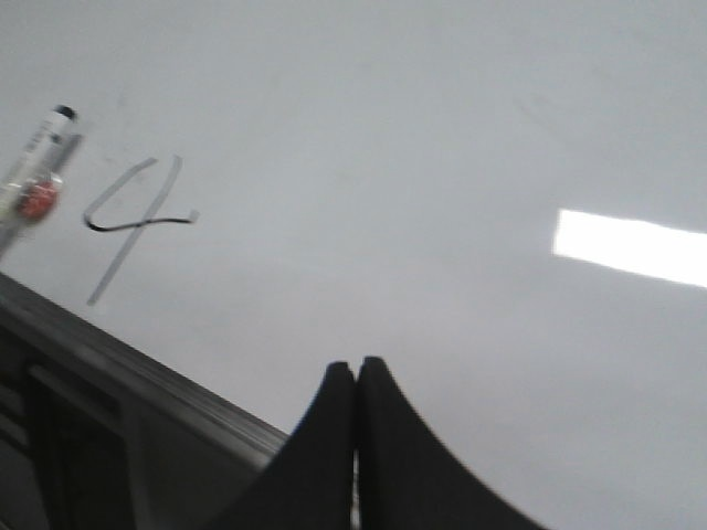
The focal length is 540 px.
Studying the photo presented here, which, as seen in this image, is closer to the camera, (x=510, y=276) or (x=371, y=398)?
(x=371, y=398)

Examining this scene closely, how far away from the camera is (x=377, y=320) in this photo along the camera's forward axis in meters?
0.25

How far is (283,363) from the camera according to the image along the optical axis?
26.0cm

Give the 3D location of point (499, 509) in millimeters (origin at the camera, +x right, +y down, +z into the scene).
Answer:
(17, 30, 64)

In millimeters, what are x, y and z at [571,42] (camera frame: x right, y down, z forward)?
(110, -108, 279)

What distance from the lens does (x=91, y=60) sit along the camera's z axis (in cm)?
43.7

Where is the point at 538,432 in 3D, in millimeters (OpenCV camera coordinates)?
(70, 69, 211)

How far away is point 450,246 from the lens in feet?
0.84

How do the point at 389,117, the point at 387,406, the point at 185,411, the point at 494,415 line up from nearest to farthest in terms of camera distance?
the point at 387,406, the point at 494,415, the point at 185,411, the point at 389,117

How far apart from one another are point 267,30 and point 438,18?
0.12m

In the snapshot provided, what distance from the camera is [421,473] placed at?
72 millimetres

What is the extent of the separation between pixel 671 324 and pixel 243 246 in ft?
0.68

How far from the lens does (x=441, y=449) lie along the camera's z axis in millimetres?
79

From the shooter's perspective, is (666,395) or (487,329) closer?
(666,395)

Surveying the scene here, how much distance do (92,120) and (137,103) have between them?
0.04m

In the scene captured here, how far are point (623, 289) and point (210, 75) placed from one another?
0.955 ft

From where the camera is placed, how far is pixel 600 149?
0.25m

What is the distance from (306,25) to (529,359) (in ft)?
0.85

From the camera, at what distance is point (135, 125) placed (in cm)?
37.9

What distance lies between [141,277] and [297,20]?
19.6cm

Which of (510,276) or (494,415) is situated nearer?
(494,415)

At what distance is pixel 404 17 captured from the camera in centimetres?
33.0

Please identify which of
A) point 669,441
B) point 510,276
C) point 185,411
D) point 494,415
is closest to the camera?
point 669,441
